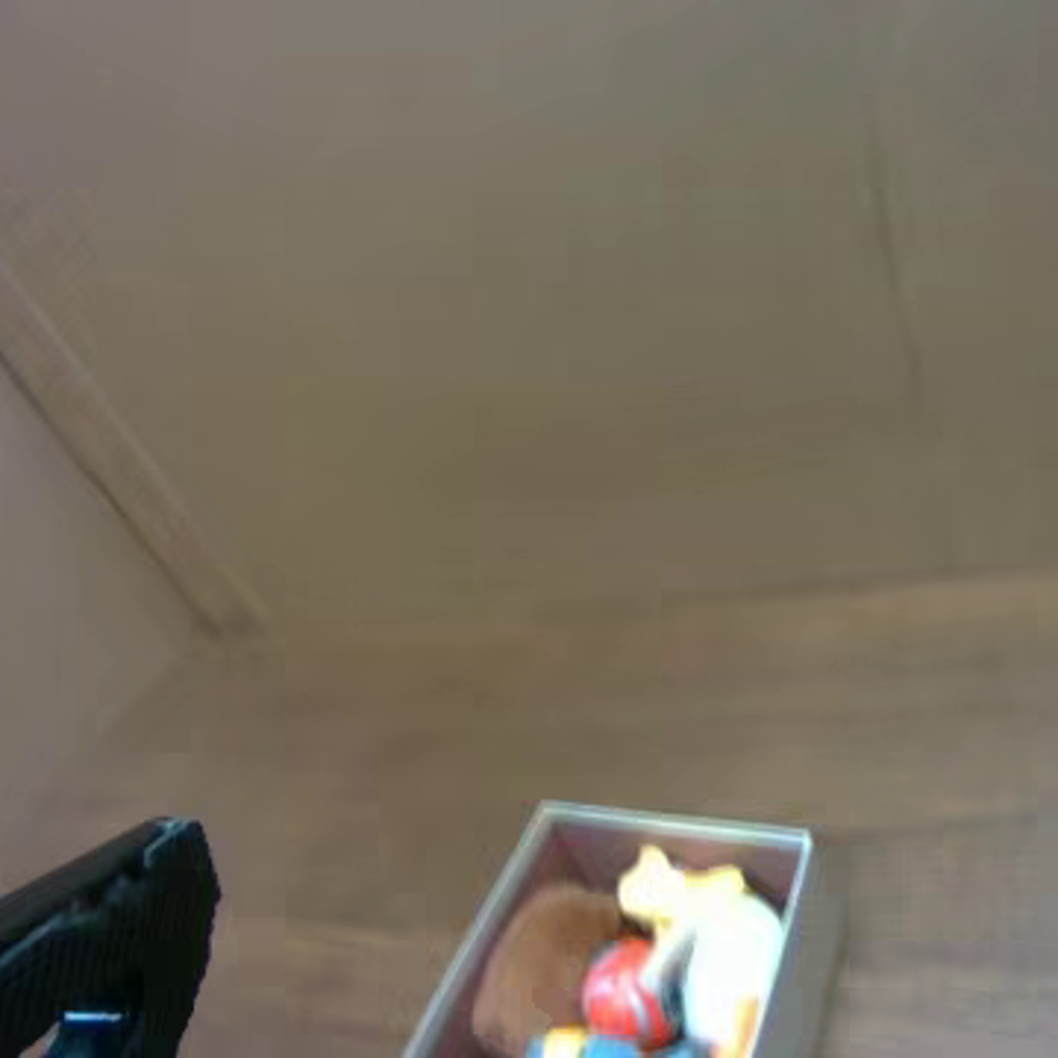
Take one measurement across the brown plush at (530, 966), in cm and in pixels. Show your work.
Real span ≈ 5.4 cm
Endpoints: (495, 952), (579, 987)
Span in pixels = √((579 − 495)² + (987 − 952)²) = 91 px
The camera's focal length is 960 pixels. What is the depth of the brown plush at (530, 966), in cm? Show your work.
Depth = focal length × real span / span in pixels = 960 × 5.4 / 91 = 57.0 cm
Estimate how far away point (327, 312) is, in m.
0.85
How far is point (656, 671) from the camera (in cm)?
86.5
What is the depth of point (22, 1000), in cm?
6.9
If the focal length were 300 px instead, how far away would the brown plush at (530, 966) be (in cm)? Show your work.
Depth = focal length × real span / span in pixels = 300 × 5.4 / 91 = 17.8 cm
